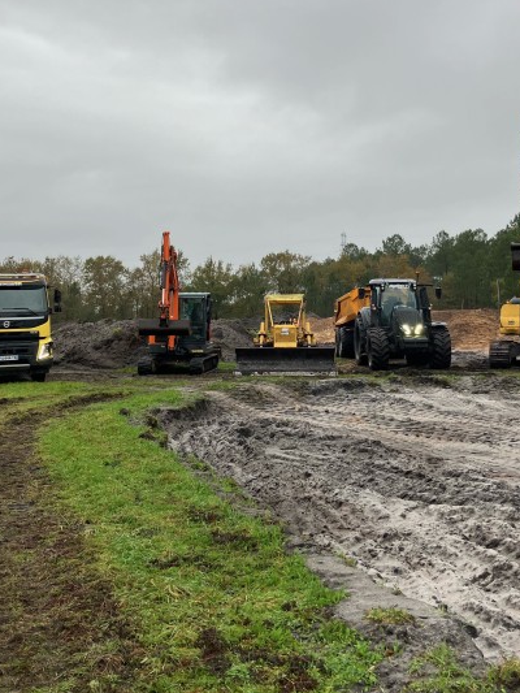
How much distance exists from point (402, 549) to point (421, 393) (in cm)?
1070

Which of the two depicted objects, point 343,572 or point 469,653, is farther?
point 343,572

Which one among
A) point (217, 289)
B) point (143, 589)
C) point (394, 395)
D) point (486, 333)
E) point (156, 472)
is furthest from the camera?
point (217, 289)

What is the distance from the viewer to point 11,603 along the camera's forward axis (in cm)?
507

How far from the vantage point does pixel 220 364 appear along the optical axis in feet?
92.6

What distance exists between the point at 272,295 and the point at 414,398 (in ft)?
42.3

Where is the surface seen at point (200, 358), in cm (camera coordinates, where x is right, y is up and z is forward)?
(-189, -36, 2408)

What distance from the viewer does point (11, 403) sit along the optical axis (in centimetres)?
1640

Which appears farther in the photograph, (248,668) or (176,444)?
(176,444)

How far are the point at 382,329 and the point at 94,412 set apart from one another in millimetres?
10832

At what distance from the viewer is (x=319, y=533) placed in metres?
6.72

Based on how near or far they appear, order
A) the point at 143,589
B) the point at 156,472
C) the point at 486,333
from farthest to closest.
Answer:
the point at 486,333, the point at 156,472, the point at 143,589

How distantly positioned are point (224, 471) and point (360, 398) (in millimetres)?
7253

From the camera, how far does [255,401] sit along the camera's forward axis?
53.1ft

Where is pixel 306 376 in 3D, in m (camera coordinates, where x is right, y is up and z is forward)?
(1.29, -0.83, 21.05)

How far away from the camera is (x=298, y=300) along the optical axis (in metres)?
27.9

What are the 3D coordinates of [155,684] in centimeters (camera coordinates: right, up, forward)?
(-53, -170, 392)

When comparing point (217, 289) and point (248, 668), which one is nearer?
point (248, 668)

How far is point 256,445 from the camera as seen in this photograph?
1099 centimetres

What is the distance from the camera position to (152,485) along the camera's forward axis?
8.29 m

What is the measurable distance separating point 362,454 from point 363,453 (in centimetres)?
9

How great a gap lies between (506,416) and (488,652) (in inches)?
370

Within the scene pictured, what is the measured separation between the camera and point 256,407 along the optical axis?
1535cm
